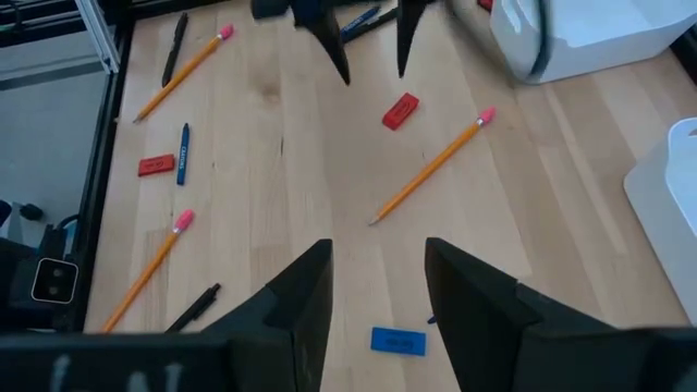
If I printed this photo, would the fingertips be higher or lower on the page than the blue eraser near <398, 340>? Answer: In the photo, the fingertips appear higher than the blue eraser near <398, 340>.
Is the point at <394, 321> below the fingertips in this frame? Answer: Yes.
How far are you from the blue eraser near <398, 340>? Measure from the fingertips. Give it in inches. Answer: I'd put it at 9.9in.
